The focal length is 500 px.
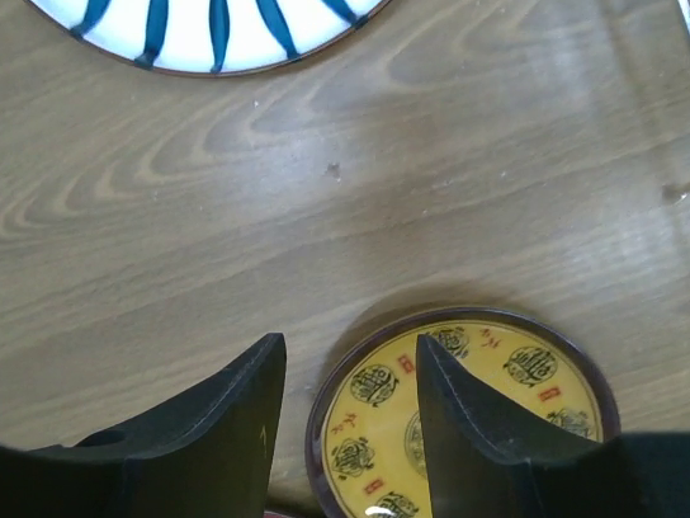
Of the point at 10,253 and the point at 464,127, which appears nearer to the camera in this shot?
the point at 464,127

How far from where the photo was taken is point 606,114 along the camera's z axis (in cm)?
20.9

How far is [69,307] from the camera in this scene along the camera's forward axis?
0.249 meters

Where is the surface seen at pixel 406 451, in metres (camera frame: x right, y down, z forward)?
(0.032, 0.099, 0.249)

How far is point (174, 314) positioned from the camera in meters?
0.245

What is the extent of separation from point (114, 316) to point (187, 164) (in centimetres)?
8.5

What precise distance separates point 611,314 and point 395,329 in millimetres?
105

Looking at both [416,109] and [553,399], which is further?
[553,399]

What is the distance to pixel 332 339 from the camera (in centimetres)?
24.2

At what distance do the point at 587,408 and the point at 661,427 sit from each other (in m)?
0.049

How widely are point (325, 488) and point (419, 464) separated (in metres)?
0.050

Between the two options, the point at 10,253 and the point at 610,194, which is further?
the point at 10,253

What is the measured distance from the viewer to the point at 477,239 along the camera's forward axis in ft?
0.741

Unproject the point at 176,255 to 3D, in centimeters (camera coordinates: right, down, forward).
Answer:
(-7.9, -0.1, 23.8)

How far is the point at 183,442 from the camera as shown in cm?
7.2

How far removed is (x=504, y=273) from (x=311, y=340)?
0.098m

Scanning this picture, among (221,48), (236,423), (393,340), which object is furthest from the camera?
(393,340)

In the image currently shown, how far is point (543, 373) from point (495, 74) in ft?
0.456

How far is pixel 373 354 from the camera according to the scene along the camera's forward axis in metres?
0.231

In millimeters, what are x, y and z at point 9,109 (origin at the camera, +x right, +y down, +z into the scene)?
(-147, -65, 228)

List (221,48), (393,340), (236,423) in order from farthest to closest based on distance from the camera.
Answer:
(393,340) > (221,48) > (236,423)

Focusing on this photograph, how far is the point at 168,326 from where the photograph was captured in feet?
0.810

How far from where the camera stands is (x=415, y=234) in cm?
22.7
